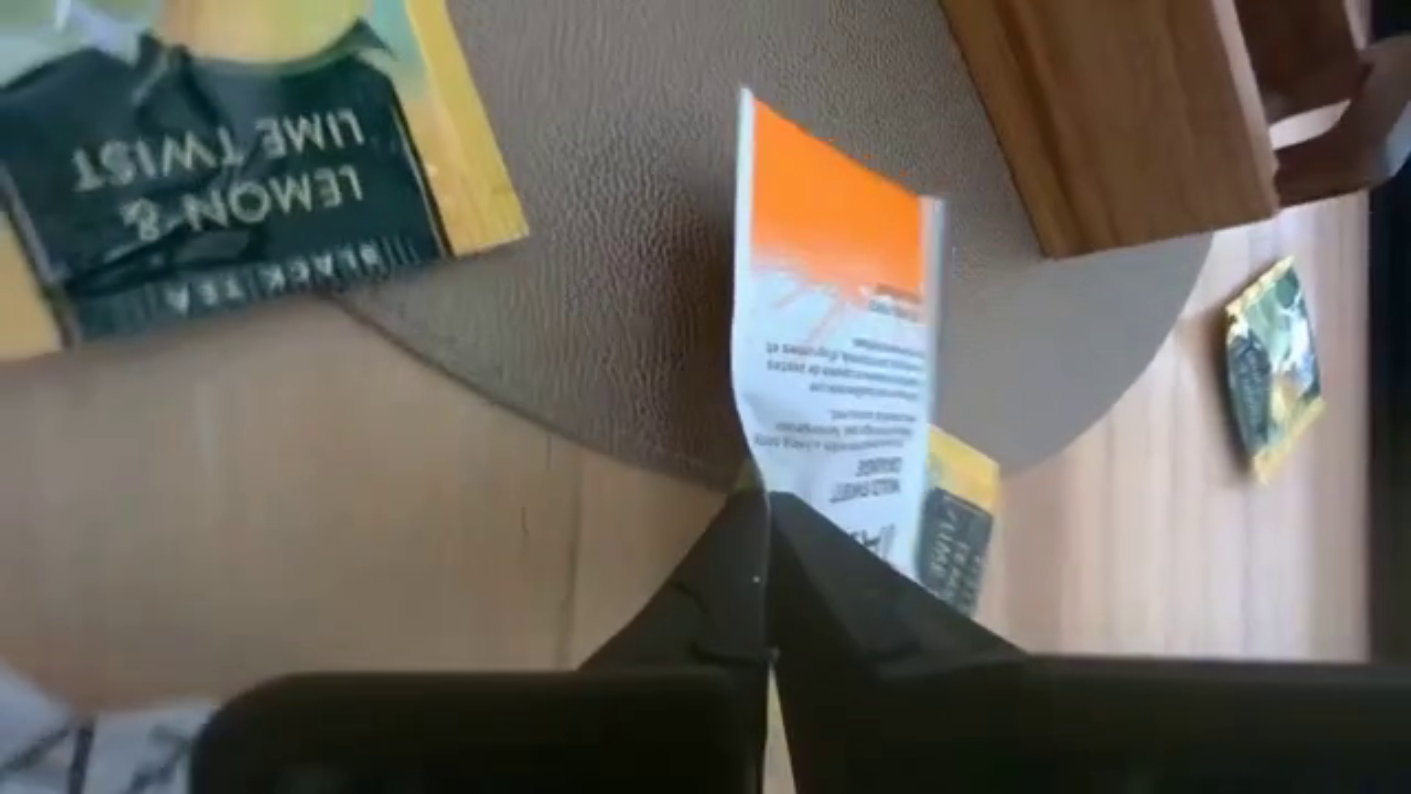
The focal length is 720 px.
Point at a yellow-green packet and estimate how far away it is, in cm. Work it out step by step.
Position in the image: (1271, 356)
Endpoints: (1258, 280), (1285, 455)
Span in the image = sqrt((1285 - 1258)^2 + (455 - 280)^2) = 177 px
Actual span: about 7.0 cm
Depth = focal length * actual span / span in the image = 720 * 7.0 / 177 = 28.5 cm
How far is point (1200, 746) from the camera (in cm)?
3.6
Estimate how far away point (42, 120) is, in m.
0.077
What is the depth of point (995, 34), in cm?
16.2
